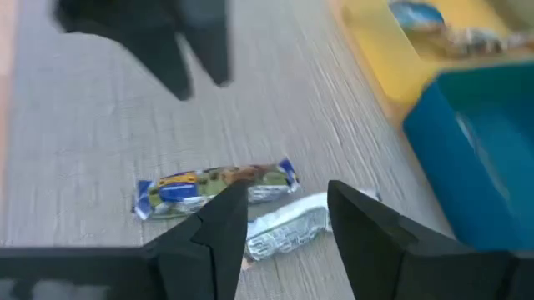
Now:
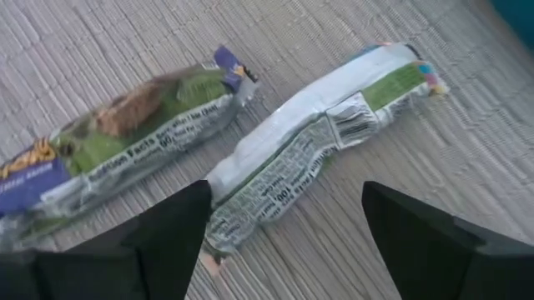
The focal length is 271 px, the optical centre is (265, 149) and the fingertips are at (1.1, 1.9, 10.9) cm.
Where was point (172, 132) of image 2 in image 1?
[252, 192]
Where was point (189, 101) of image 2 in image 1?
[267, 181]
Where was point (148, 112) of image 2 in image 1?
[248, 180]
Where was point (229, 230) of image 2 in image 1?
[261, 249]
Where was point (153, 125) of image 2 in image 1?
[247, 186]
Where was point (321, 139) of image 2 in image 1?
[318, 221]
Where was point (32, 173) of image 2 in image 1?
[181, 186]
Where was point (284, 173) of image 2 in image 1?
[298, 229]
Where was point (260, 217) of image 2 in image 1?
[280, 247]
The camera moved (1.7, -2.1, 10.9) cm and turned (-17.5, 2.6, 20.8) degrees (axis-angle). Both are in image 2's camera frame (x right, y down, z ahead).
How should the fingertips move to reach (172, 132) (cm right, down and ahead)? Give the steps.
Match in image 1: (252, 192)
Lens distortion: small
Without the rotation = (252, 192) rotated by (17.5, -2.6, -20.8) degrees = (241, 114)
Parallax in x = 241 - 172 = 69 px
Pixels from centre = 241 - 265 = -24 px
Depth = (focal length * move right - pixels from centre * move ahead) / parallax = (271 * 1.7 - (-24) * 10.9) / 69 = (460.7 - (-261.6)) / 69 = 722.3 / 69 = 10.5 cm
Right of the camera = (x - centre x) * depth / focal length = (172 - 265) * 10.5 / 271 = -3.6 cm
Down from the camera = (y - centre y) * depth / focal length = (132 - 149) * 10.5 / 271 = -0.7 cm
From the fingertips = (right, down, depth) - fingertips = (-3.6, -0.7, 10.5) - (1.1, 1.9, 10.9) = (-4.7, -2.6, -0.4) cm
Would the fingertips close on that exact spot? no
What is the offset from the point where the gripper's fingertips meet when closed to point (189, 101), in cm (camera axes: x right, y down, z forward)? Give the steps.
Match in image 1: (267, 181)
Lens distortion: small
Without the rotation = (267, 181) rotated by (17.5, -2.6, -20.8) degrees = (251, 99)
Parallax in x = 251 - 189 = 62 px
Pixels from centre = 251 - 265 = -14 px
Depth = (focal length * move right - pixels from centre * move ahead) / parallax = (271 * 1.7 - (-14) * 10.9) / 62 = (460.7 - (-152.6)) / 62 = 613.3 / 62 = 9.9 cm
Right of the camera = (x - centre x) * depth / focal length = (189 - 265) * 9.9 / 271 = -2.8 cm
Down from the camera = (y - centre y) * depth / focal length = (101 - 149) * 9.9 / 271 = -1.8 cm
From the fingertips = (right, down, depth) - fingertips = (-2.8, -1.8, 9.9) - (1.1, 1.9, 10.9) = (-3.9, -3.7, -1.0) cm
Would the fingertips close on that exact spot? no
